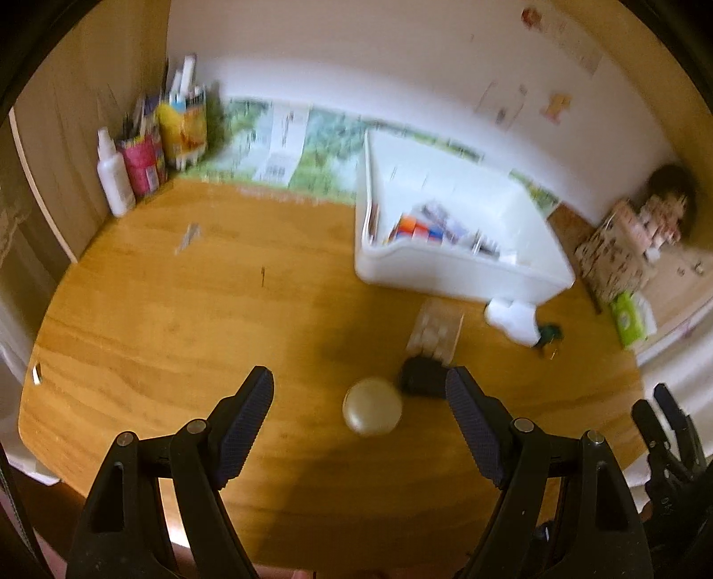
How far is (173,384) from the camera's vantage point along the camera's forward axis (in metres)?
0.20

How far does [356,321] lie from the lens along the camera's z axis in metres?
0.29

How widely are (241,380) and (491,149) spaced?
0.51 m

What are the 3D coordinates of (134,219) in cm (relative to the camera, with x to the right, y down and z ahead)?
(-31.5, -11.1, 28.1)

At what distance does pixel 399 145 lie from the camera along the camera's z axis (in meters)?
0.39

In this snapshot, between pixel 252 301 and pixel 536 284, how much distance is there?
34.5 centimetres

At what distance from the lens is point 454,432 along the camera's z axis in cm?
24.5

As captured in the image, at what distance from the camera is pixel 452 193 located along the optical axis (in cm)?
46.4

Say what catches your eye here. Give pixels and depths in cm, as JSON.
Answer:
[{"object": "counter", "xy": [177, 320], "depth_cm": 23.4}]

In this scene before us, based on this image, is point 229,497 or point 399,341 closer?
point 229,497

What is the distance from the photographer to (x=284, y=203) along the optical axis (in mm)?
357

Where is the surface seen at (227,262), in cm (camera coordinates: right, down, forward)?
(-14.7, -4.0, 28.6)

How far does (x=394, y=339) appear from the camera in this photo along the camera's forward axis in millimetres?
287

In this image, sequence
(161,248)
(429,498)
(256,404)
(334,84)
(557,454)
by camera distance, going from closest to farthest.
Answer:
(557,454), (256,404), (429,498), (161,248), (334,84)

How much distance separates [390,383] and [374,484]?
10.1 centimetres

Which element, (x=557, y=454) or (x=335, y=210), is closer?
(x=557, y=454)

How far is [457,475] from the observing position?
21.9 centimetres

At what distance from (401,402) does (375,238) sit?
209mm
